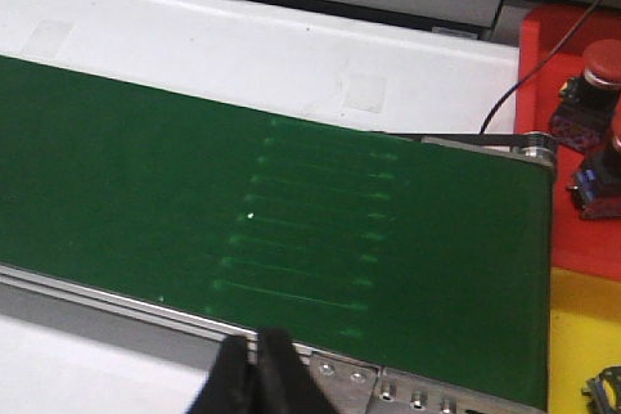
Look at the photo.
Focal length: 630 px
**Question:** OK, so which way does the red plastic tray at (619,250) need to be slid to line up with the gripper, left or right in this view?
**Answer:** left

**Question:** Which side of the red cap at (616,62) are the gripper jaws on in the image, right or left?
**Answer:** left

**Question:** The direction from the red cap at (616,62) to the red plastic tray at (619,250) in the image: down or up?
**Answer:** down

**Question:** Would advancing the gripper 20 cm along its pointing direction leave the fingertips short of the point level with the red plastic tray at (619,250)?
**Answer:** yes

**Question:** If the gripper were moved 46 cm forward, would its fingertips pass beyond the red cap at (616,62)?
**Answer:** yes

